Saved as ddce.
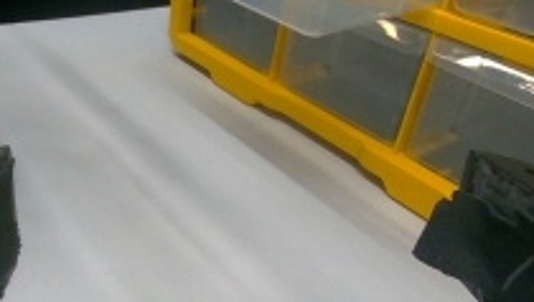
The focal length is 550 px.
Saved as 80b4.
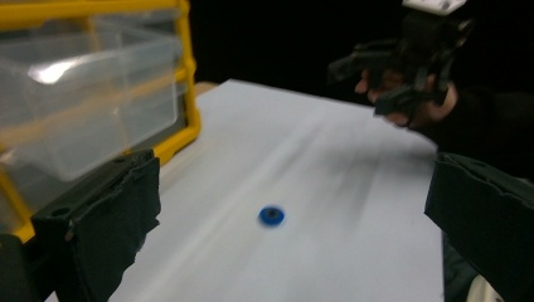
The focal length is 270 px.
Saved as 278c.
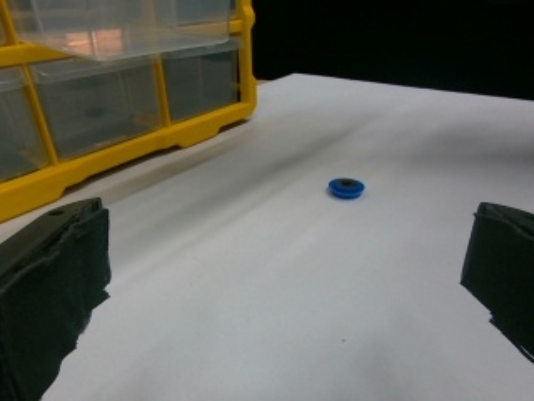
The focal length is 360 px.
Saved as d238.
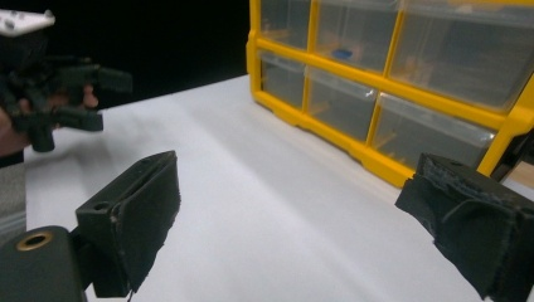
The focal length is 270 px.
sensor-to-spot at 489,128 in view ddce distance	13.1 in
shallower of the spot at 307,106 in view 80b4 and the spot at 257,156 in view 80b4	the spot at 257,156 in view 80b4
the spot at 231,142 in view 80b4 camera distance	18.1 in
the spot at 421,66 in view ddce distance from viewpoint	13.7 in
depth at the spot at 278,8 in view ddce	11.4 in
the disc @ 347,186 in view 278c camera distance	12.0 in
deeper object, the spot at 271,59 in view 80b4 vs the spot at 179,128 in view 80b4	the spot at 271,59 in view 80b4
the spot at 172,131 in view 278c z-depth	14.9 in
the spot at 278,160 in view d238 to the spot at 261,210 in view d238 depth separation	3.0 in
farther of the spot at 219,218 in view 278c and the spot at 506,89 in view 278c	the spot at 506,89 in view 278c
